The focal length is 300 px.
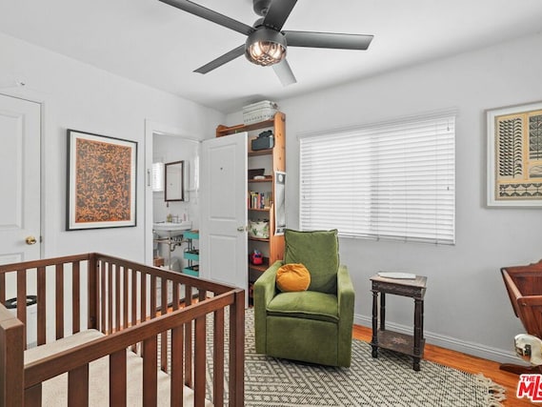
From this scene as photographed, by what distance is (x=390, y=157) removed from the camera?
283 cm

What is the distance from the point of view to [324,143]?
126 inches

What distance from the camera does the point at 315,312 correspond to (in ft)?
7.11

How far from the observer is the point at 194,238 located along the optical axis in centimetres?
431

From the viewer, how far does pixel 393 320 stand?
9.36 ft

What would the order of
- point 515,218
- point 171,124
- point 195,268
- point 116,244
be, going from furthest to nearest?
point 195,268
point 171,124
point 116,244
point 515,218

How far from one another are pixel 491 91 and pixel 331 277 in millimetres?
1914

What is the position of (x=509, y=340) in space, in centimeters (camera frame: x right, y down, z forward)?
(178, 103, 234)

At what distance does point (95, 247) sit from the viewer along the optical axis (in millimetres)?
2647

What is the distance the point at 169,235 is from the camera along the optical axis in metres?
4.63

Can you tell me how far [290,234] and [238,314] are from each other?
170cm

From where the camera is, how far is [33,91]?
224 cm

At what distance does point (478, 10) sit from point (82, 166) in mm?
3105

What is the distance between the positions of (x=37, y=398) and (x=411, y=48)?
287cm

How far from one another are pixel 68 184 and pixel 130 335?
2140mm

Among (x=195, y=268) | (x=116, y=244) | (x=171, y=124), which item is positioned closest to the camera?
(x=116, y=244)

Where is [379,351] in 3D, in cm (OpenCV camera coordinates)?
(87, 119, 247)

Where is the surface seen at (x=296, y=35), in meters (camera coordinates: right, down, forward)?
(0.14, -0.91, 1.64)

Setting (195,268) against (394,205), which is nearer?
(394,205)

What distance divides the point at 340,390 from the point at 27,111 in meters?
3.00

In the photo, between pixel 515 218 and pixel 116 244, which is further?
pixel 116 244

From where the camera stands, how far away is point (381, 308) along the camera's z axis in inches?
102
